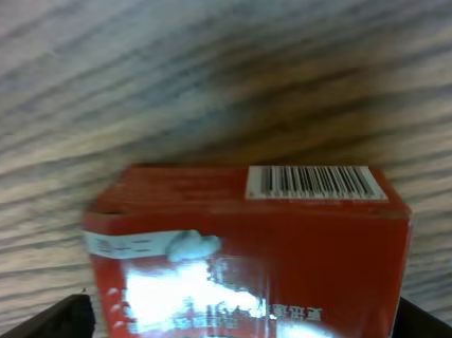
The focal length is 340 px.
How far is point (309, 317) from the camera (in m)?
0.073
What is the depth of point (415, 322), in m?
0.075
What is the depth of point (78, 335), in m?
0.088
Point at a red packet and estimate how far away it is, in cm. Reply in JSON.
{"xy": [254, 254], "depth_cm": 6.9}
